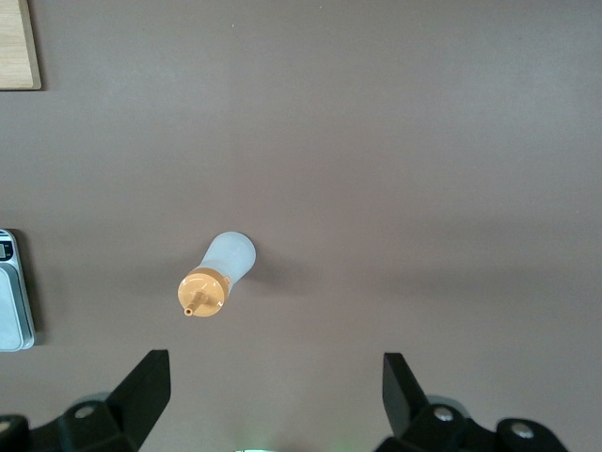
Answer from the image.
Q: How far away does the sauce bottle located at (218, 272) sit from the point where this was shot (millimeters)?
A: Somewhere near 414mm.
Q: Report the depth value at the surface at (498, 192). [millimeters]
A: Close to 517mm.
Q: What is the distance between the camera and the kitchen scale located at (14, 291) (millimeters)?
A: Approximately 561mm.
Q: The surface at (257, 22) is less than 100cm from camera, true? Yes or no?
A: yes
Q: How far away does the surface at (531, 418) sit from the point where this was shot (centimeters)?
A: 60.3cm.
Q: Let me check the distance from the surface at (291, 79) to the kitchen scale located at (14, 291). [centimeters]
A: Roughly 53.1cm.
